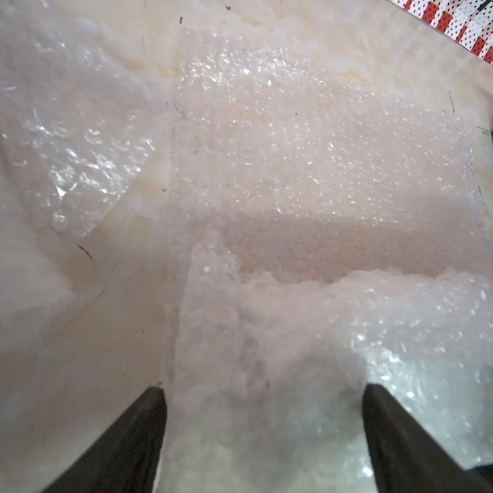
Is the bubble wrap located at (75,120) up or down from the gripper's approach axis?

Up.

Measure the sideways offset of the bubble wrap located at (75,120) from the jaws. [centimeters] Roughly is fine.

8cm to the left.

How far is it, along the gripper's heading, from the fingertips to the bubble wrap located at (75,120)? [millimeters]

Around 59mm.

